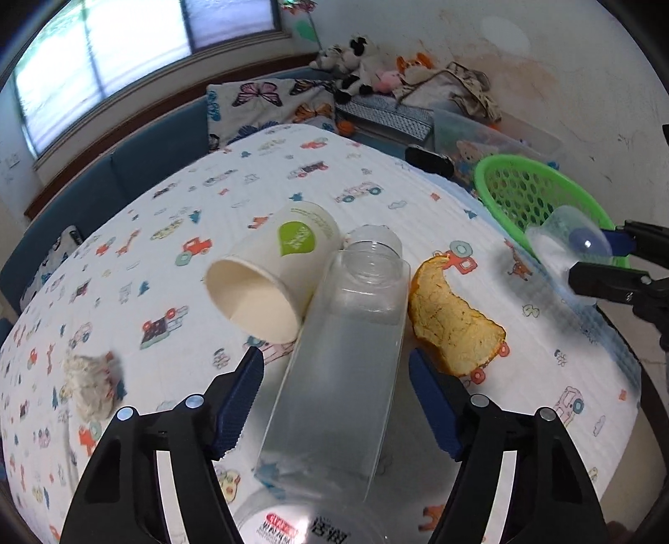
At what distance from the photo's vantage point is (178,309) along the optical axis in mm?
195

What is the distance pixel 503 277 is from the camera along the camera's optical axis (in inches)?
7.13

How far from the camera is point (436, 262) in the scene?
0.159 meters

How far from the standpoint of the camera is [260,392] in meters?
0.150

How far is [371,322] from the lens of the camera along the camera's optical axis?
0.130 metres

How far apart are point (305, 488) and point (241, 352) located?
0.351ft

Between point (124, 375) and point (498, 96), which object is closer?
point (124, 375)

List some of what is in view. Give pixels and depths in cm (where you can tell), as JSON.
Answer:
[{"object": "tipped paper cup", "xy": [271, 276], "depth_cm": 11.8}, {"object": "car-print tablecloth", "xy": [292, 167], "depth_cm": 31.7}, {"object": "orange peel", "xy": [451, 318], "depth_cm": 13.6}, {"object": "clear storage box", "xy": [493, 138]}, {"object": "clear plastic bottle", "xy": [343, 318]}, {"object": "basket", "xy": [514, 161], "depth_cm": 30.2}]

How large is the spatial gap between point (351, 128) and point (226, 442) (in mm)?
1257

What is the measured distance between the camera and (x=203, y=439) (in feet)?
0.191

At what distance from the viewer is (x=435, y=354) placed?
0.140m

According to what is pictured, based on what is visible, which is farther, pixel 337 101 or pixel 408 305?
pixel 337 101

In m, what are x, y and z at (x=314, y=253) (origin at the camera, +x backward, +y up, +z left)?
(-0.150, 0.018, 0.011)

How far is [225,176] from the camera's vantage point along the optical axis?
1.079 feet

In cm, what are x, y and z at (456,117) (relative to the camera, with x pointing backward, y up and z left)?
(-58.4, 49.8, -36.5)

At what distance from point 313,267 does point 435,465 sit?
137mm

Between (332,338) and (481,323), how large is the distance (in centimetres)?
8.6

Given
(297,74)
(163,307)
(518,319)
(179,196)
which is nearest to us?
(518,319)
